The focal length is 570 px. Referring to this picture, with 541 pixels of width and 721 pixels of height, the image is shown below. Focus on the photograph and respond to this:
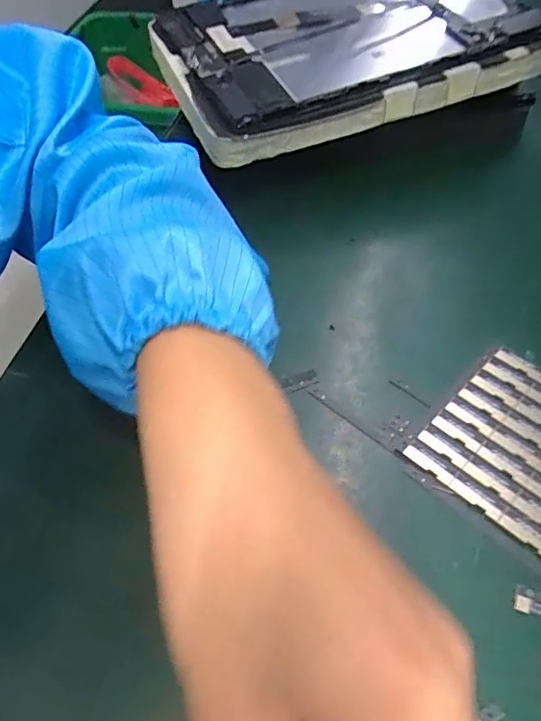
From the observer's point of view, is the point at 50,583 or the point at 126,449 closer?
the point at 50,583

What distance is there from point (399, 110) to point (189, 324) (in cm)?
26.8

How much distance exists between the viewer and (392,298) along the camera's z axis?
349mm

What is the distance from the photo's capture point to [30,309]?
1.241 m

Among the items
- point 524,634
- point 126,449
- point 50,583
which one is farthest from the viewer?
point 126,449

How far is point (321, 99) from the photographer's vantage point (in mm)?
365

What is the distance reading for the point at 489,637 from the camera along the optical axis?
0.761 ft

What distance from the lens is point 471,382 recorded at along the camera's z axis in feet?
1.005

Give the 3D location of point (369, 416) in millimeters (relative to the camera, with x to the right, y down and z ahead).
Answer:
(51, 29, 294)

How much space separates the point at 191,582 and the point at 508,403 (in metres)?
0.207

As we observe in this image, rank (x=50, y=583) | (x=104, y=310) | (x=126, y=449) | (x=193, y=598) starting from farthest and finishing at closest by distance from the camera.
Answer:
(x=126, y=449) → (x=50, y=583) → (x=104, y=310) → (x=193, y=598)

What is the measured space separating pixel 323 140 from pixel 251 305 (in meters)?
0.193

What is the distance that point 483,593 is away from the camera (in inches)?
9.54

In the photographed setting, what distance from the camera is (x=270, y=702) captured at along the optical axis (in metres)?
0.143

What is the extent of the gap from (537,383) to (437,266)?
0.106 meters

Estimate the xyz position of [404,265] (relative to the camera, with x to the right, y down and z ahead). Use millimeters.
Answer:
(86, -61, 368)

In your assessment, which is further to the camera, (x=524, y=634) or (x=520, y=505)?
(x=520, y=505)

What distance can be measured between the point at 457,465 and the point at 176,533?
0.537 feet

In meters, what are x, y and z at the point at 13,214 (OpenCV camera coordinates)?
(-0.130, -0.074, 0.280)

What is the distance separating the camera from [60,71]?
289mm

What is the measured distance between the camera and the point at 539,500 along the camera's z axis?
266 millimetres

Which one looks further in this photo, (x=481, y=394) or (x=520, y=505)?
(x=481, y=394)

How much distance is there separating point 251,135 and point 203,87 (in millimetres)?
60
